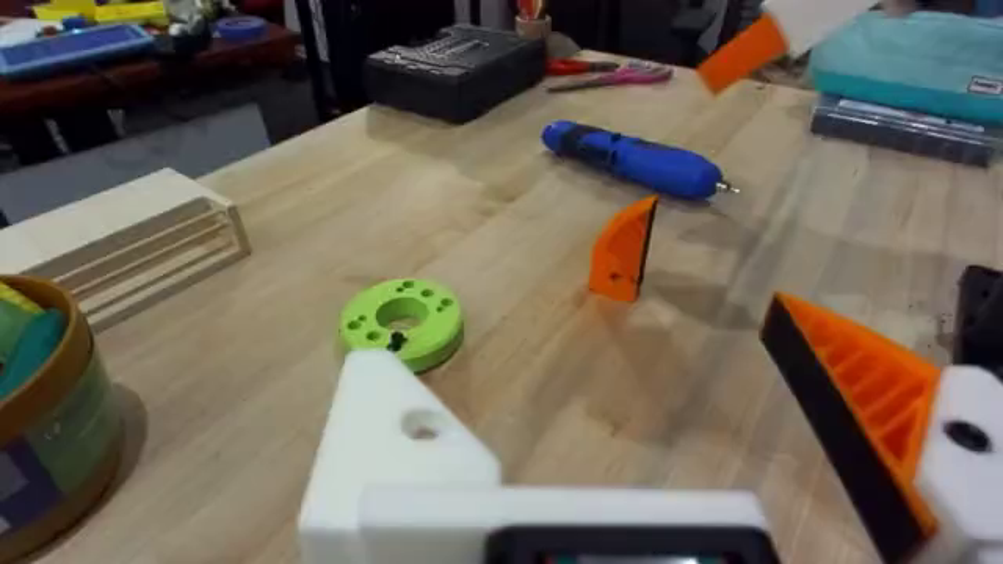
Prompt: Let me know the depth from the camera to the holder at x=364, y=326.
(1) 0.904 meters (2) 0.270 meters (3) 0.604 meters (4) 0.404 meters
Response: (4)

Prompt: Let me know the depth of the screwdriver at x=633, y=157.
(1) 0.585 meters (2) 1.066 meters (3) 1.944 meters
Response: (1)

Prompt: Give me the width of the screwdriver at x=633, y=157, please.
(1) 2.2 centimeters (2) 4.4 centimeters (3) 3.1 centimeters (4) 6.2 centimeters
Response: (2)

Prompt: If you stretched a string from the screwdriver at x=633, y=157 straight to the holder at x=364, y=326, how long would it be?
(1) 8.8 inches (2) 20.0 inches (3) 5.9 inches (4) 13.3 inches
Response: (4)

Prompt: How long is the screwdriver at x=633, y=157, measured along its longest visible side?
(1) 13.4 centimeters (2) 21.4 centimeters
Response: (2)

